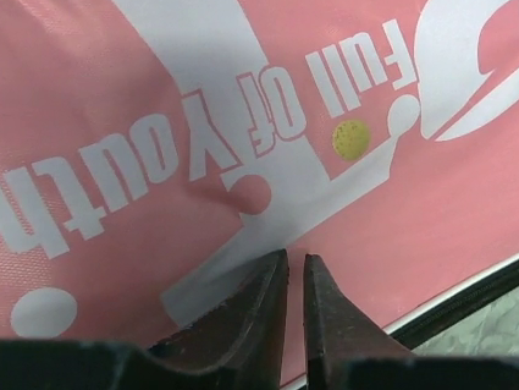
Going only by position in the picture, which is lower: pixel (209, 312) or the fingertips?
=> Pixel (209, 312).
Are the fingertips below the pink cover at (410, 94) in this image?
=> Yes.
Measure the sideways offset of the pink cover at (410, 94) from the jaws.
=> 1.4 inches to the right.
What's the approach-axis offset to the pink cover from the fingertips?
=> Approx. 1.6 inches.
